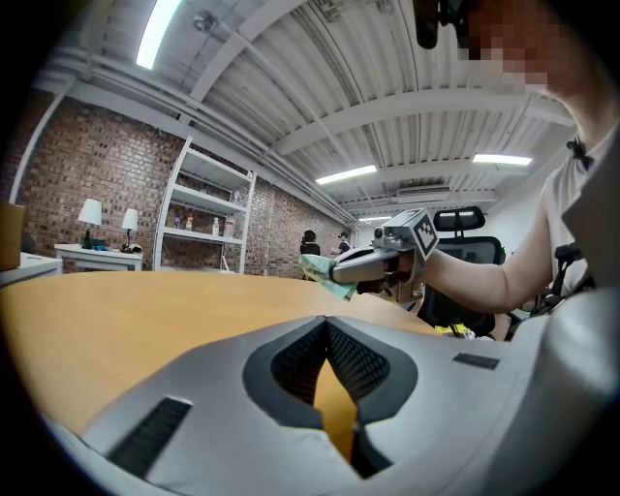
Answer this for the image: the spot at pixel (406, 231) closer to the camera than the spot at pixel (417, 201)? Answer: Yes.
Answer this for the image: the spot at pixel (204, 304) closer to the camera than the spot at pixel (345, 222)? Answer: Yes.
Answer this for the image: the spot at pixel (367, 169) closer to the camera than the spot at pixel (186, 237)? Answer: No.
